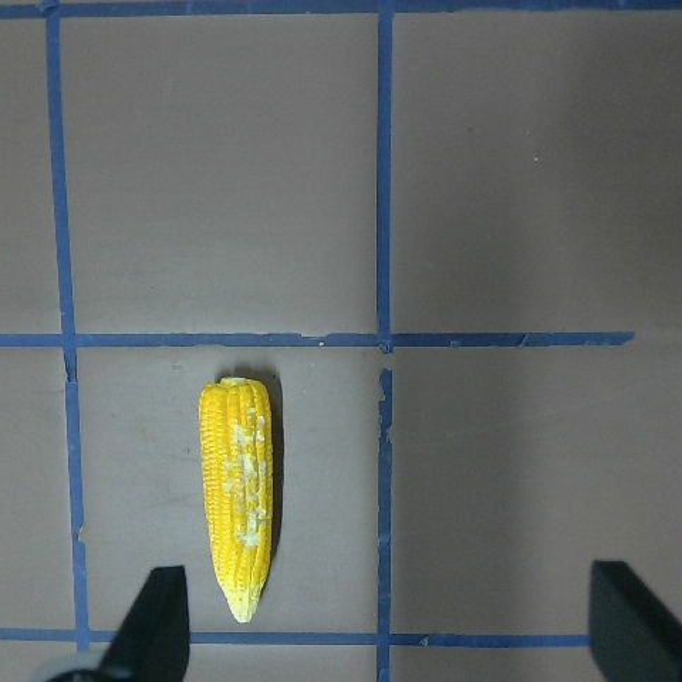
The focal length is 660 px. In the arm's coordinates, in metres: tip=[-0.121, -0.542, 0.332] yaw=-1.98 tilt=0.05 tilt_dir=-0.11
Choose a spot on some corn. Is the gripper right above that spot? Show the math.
Corn: at (235, 412)
Going straight down, the gripper lands at: (358, 388)
Gap right in the image ≈ -0.087 m
Gap up in the image ≈ -0.008 m
Image right, in the arm's axes = (cos(yaw), sin(yaw)) = (cos(-1.98), sin(-1.98)) = (-0.398, -0.917)
Image up, in the arm's axes = (-sin(yaw), cos(yaw)) = (0.917, -0.398)
Move = gap right × image right + gap up × image up = -0.087 × (-0.398, -0.917) + (-0.008) × (0.917, -0.398) = (0.027, 0.083) m
Target = tip + move = (-0.121, -0.542) + (0.027, 0.083) = (-0.094, -0.459) m
Length of the move = √(0.027² + 0.083²) = 0.087 m
Lined up (within 0.02 m)? 0.087 ≥ 0.02, so no
